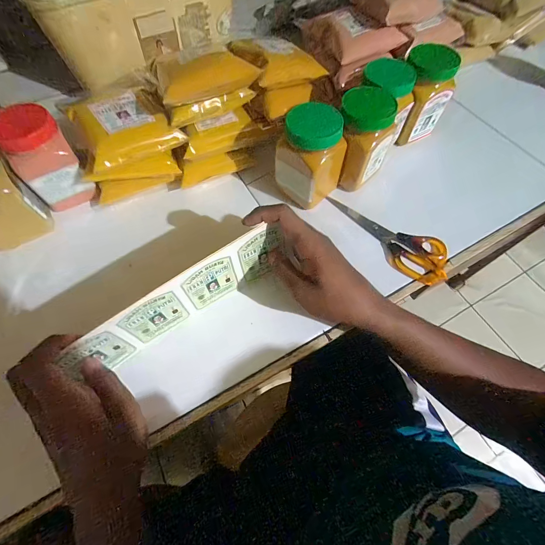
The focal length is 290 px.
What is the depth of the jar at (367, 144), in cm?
36.7
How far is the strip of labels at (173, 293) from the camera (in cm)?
28.9
